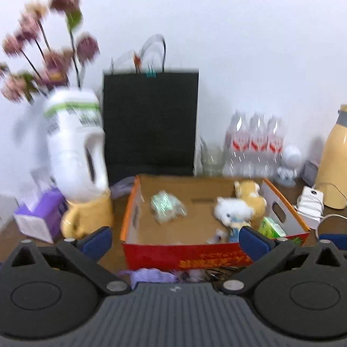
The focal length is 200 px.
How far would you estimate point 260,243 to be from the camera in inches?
4.07

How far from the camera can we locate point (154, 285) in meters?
0.059

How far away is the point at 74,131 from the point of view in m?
0.316

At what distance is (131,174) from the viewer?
55.8 centimetres

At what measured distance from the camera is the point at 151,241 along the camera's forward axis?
37.2cm

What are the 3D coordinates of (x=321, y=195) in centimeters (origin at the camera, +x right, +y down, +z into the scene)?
(43.3, 6.1, 46.2)

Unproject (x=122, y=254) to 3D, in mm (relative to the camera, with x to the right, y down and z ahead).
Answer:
(-95, 150, 341)

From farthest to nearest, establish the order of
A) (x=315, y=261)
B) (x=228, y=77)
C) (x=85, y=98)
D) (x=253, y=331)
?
1. (x=228, y=77)
2. (x=85, y=98)
3. (x=315, y=261)
4. (x=253, y=331)

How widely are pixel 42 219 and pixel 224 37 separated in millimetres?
661

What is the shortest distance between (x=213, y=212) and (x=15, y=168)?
0.845 m

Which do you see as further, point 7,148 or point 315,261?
point 7,148

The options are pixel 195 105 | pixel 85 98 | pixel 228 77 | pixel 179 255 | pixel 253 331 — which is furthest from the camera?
pixel 228 77

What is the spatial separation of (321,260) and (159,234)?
346mm

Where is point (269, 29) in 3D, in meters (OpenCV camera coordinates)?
(0.305, -0.465, 0.458)

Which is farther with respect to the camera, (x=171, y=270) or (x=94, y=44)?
(x=94, y=44)

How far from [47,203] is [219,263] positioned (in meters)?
0.349

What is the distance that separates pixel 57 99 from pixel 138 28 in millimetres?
369

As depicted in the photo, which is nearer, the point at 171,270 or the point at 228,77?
the point at 171,270

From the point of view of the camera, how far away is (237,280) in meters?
0.061

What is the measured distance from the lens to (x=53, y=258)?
0.077m

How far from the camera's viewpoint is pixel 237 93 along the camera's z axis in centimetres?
56.1

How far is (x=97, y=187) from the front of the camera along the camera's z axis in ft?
1.210

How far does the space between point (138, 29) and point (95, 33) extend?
0.459ft
